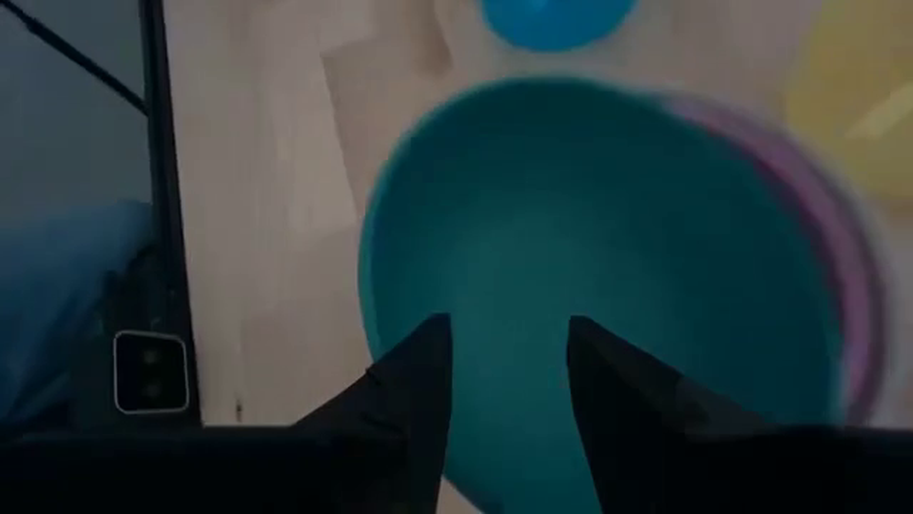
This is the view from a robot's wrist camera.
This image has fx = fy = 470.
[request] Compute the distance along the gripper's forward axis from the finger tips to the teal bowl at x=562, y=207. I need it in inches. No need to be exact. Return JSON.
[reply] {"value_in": 3}
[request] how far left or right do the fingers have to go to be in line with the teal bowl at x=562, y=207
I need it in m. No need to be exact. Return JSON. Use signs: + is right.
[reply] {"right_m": 0.03}
